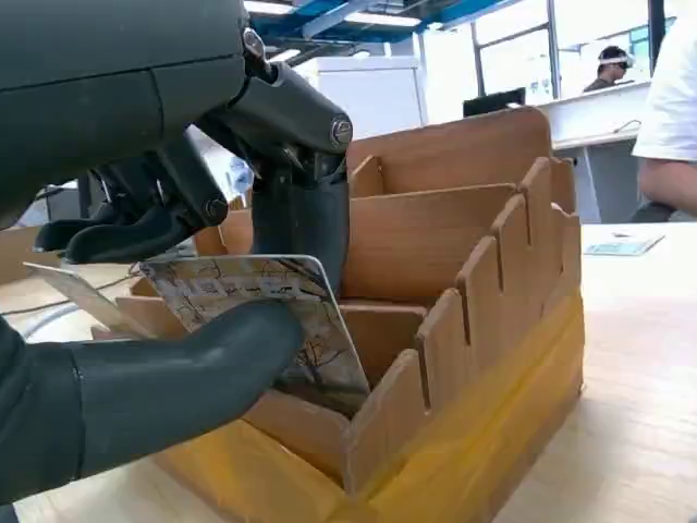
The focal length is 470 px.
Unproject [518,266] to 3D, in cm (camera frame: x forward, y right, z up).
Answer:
(16.4, 5.8, -0.2)

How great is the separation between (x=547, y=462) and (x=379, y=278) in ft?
0.363

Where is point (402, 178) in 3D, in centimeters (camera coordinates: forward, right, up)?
(27.5, 3.1, 4.8)

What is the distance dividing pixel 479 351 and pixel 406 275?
0.287 ft

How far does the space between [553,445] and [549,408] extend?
0.053 ft

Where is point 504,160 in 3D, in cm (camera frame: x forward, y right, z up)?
(23.1, 7.5, 4.9)

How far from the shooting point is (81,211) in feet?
3.895

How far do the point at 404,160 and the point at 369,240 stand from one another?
0.058 meters

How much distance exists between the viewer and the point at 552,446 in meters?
0.194

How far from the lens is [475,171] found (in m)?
0.243

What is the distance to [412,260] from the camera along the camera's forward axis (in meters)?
0.230

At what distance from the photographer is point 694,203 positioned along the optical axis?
741mm

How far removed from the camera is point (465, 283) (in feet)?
0.460

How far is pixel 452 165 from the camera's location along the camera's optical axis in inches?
9.87

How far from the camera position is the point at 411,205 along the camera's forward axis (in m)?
0.222

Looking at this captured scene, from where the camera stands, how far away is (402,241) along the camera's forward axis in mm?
230

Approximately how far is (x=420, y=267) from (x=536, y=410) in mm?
80
